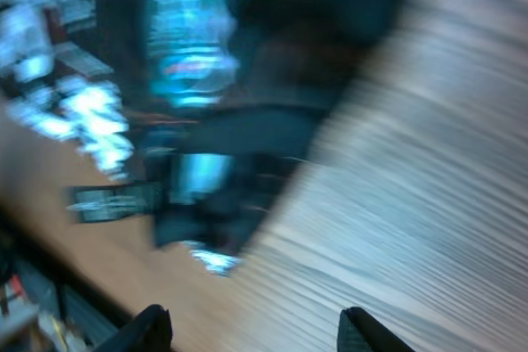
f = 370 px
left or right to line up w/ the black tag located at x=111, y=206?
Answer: left
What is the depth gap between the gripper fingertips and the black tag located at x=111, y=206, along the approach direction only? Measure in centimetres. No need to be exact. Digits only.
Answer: 18
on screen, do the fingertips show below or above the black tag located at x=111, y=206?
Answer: below
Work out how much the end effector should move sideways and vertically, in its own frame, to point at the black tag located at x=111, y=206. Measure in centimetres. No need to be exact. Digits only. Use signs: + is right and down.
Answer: [-11, 6]
